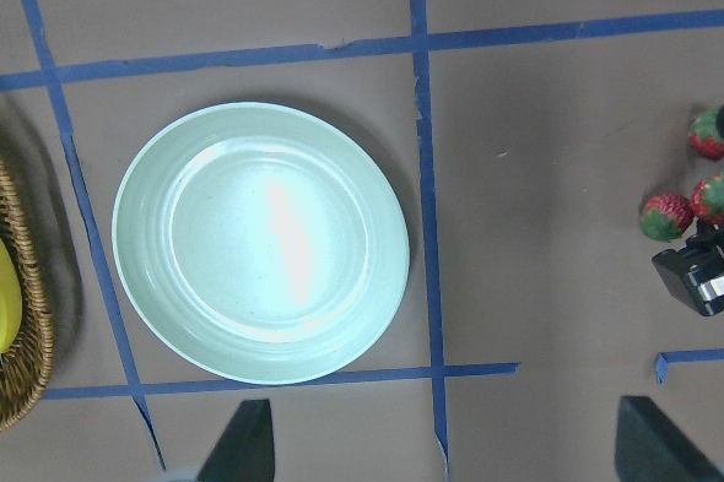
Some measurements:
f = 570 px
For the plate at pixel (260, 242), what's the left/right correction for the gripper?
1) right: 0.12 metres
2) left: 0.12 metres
2
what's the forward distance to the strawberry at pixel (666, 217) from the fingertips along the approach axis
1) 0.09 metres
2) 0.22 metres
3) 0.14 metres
2
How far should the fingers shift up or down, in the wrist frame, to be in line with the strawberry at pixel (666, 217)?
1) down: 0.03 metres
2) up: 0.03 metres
2
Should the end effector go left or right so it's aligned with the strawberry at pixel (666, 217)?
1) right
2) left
1
